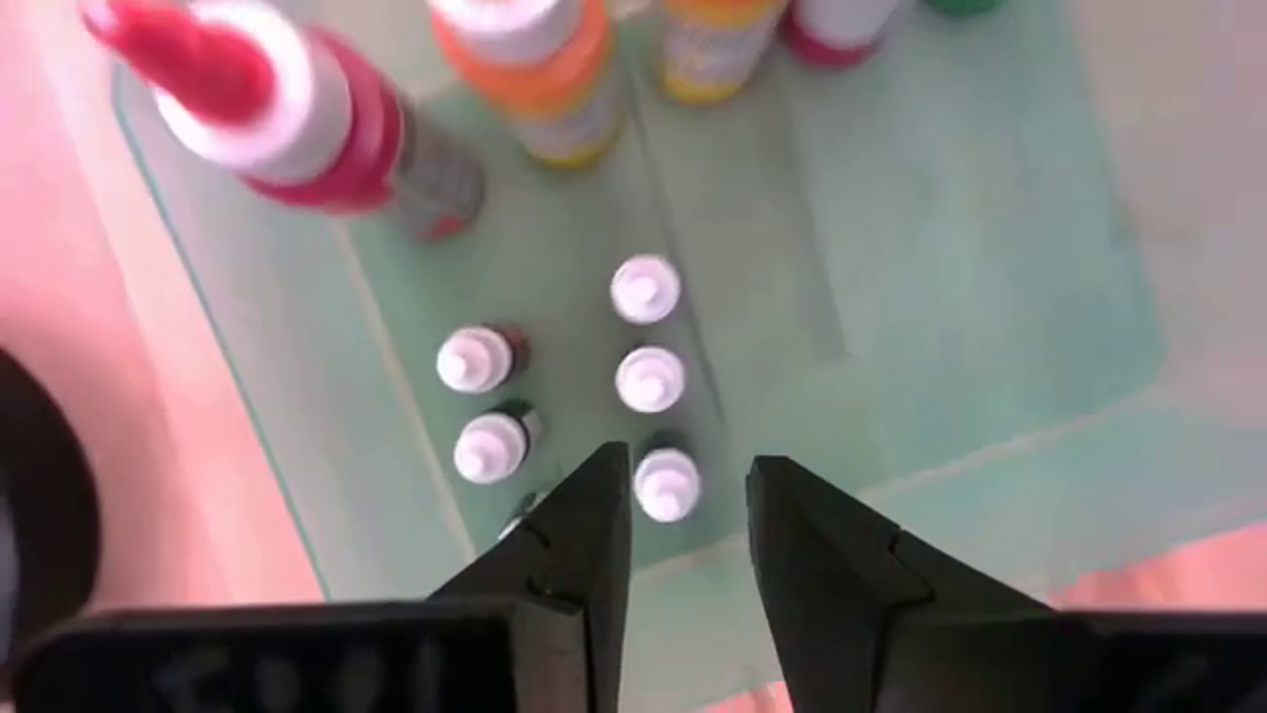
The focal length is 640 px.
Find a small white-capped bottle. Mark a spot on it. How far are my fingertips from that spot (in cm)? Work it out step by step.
Where the fingertips would meet: at (698, 474), depth ≈ 11.0 cm
Small white-capped bottle: at (648, 373), depth ≈ 16.4 cm
Ahead = object depth - fingertip depth = 16.4 - 11.0 = 5.4 cm
Right of the fingertips ≈ -0.8 cm
Down from the fingertips ≈ -1.6 cm
Total distance = sqrt(ahead^2 + right^2 + down^2) = sqrt(5.4^2 + (-0.8)^2 + (-1.6)^2) = 5.7 cm
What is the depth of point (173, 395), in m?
0.21
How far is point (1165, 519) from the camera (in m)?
0.21
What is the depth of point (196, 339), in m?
0.20
